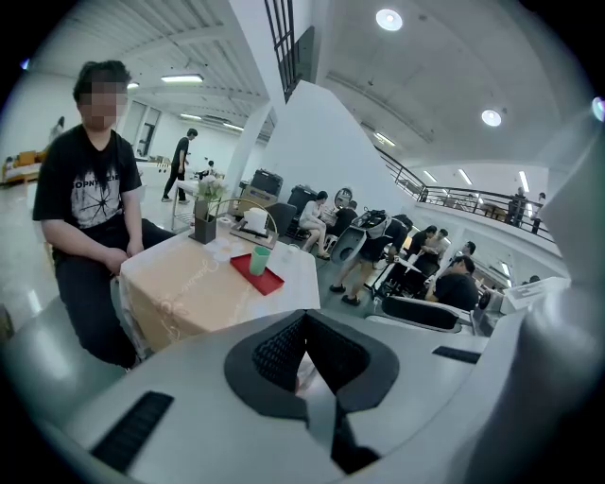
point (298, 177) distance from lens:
3.08 m.
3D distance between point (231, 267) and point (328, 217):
2.62 m.
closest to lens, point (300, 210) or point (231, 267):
Point (231, 267).
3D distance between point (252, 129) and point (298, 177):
1.38 m.
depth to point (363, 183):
3.33 m.
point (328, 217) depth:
2.89 m.
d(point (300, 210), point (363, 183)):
1.88 m.
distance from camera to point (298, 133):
2.76 m.
